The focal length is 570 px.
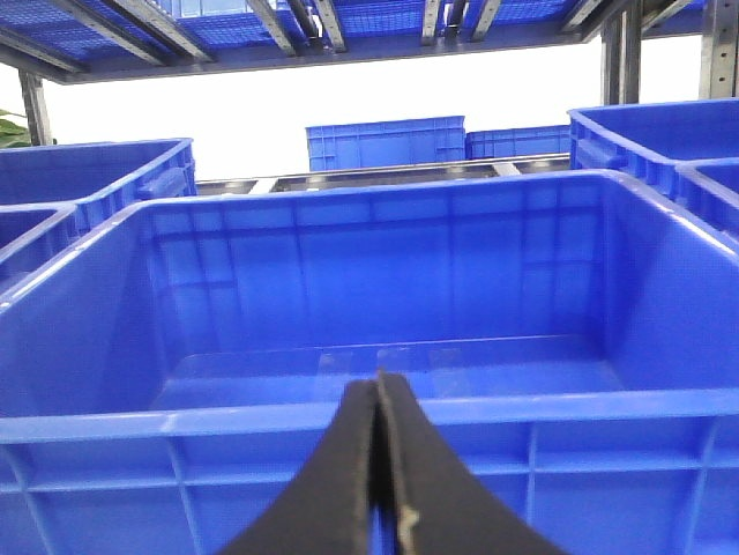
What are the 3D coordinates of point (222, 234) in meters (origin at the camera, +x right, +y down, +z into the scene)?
(-0.131, -0.027, 0.518)

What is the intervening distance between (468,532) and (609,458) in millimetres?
179

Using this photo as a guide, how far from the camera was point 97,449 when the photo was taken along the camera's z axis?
22.2cm

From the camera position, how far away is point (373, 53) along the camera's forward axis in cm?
205.8

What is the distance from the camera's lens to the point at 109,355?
1.415ft

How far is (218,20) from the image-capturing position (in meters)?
1.796

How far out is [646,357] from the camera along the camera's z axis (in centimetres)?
43.0

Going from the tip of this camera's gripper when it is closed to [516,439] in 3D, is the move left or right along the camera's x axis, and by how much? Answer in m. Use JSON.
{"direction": "right", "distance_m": 0.054}

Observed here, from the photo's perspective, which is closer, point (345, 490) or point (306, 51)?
point (345, 490)

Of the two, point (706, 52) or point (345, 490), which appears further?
point (706, 52)

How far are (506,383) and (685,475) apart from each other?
271mm

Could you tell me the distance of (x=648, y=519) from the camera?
23.2cm

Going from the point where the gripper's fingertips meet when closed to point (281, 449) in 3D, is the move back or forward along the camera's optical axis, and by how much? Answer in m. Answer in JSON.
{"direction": "forward", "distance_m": 0.107}

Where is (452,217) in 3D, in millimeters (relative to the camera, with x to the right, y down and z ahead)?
(76, -41, 505)

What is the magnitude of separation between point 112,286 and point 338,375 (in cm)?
20.6

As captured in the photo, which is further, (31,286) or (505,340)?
(505,340)

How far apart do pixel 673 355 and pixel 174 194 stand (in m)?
0.587

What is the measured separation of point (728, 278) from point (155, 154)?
2.408 feet

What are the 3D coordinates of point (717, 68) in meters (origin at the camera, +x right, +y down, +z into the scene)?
(0.799, -0.444, 1.302)

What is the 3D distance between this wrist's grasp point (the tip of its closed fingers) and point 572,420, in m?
0.122

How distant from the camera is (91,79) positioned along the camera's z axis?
212.3cm

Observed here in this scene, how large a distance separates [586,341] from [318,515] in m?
0.514

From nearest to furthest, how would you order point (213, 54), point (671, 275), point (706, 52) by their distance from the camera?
point (671, 275)
point (706, 52)
point (213, 54)

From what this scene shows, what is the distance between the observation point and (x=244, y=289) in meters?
0.538

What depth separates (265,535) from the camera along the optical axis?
0.065 m

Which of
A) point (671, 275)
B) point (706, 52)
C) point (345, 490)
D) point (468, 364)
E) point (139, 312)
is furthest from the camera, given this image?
point (706, 52)

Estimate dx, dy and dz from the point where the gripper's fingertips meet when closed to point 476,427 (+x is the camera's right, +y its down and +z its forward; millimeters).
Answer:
(39, 30, 99)
